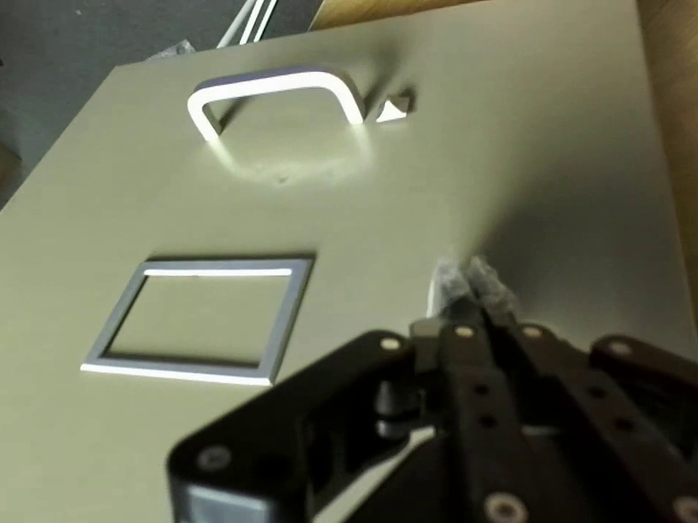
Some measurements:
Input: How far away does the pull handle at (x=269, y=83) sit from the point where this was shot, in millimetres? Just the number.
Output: 368
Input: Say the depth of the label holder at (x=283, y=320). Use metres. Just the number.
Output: 0.282
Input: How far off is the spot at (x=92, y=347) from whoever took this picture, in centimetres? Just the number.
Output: 31.6
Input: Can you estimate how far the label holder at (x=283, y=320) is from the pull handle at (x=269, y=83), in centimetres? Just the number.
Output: 17.7
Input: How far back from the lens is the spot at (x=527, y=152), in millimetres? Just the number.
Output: 302
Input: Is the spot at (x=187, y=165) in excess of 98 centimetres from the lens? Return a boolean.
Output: false
